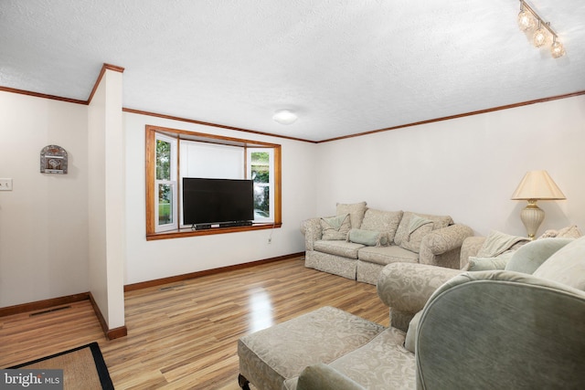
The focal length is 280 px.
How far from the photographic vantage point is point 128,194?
3.67 m

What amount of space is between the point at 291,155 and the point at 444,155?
265cm

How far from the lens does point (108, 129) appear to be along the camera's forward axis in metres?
2.42

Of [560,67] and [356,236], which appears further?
[356,236]

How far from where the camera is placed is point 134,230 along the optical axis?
146 inches

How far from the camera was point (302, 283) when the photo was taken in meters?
3.96

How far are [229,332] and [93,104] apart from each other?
278 cm

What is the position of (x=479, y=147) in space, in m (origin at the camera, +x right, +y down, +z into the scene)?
(2.52, -0.64, 3.81)

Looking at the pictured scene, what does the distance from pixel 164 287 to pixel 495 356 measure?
4.02 metres

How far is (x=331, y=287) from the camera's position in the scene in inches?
150

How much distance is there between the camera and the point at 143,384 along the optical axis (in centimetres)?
186

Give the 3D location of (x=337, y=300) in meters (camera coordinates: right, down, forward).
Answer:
(0.54, 1.25, 3.36)

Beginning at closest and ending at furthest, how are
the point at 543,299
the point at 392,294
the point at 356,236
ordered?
the point at 543,299
the point at 392,294
the point at 356,236

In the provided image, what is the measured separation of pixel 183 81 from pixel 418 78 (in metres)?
2.27

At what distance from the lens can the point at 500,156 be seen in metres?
3.64

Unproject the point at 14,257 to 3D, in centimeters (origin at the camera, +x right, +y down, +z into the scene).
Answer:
(-298, 67, 303)

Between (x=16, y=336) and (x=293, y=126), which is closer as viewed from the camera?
(x=16, y=336)

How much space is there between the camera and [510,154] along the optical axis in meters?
3.57

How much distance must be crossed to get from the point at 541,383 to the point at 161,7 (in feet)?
7.24

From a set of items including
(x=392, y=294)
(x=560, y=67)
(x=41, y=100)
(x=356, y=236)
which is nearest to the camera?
(x=392, y=294)

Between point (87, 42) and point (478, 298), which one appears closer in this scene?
point (478, 298)

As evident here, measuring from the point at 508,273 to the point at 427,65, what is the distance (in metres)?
2.43

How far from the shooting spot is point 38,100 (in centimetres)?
313
